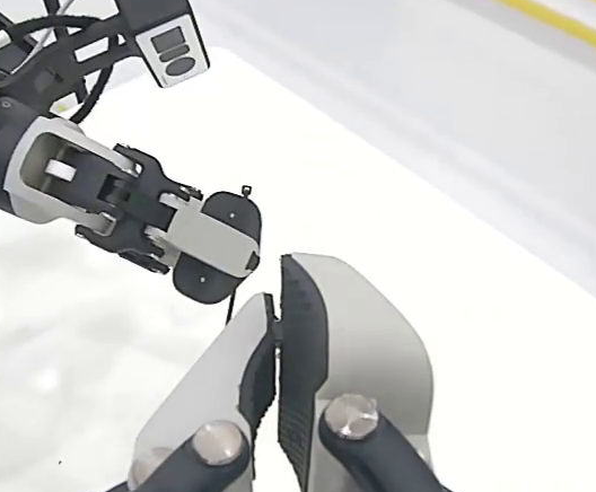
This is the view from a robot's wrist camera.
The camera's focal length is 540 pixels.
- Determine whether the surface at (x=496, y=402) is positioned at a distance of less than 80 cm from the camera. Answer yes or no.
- Yes.
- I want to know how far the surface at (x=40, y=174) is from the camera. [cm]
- It's roughly 26.1 cm from the lens.
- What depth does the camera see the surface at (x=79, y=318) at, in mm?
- Somewhere near 469 mm.
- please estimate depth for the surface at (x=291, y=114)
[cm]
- 63.5 cm or so.
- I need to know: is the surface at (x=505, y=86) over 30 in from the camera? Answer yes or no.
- Yes.
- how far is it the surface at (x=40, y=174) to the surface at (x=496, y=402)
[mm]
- approx 357 mm
